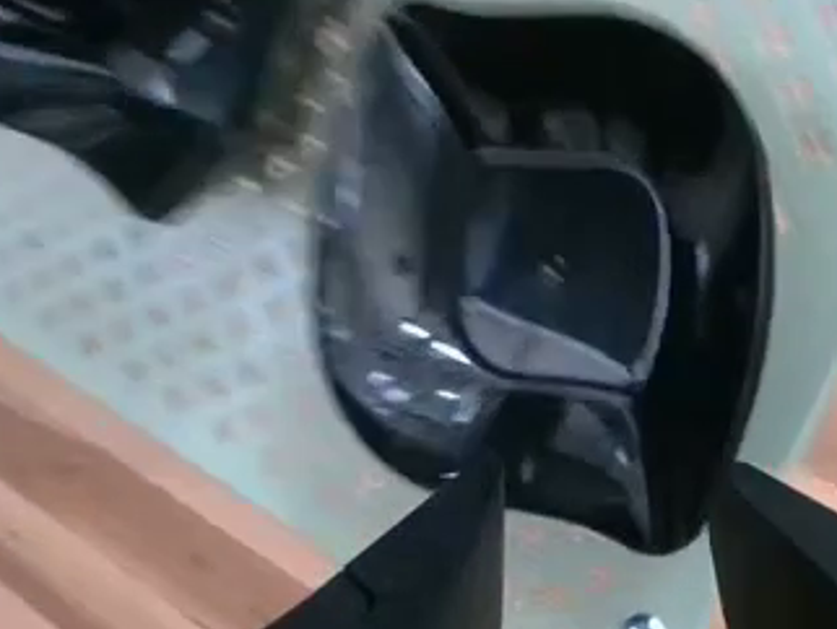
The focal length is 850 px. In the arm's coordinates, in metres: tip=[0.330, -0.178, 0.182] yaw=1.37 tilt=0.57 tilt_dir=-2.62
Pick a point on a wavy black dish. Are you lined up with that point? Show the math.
Wavy black dish: pixel (549, 204)
Spot straight below the gripper: (689, 469)
Error right in the image ≈ -0.025 m
Error up in the image ≈ 0.047 m
Image right, in the arm's axes = (cos(yaw), sin(yaw)) = (cos(1.37), sin(1.37)) = (0.199, 0.980)
Image up, in the arm's axes = (-sin(yaw), cos(yaw)) = (-0.980, 0.199)
Move = error right × image right + error up × image up = -0.025 × (0.199, 0.980) + 0.047 × (-0.980, 0.199) = (-0.051, -0.015) m
New position = tip + move = (0.330, -0.178) + (-0.051, -0.015) = (0.279, -0.193) m
Length of the move = √((-0.051)² + (-0.015)²) = 0.053 m
Lined up (within 0.02 m)? 0.053 ≥ 0.02, so no
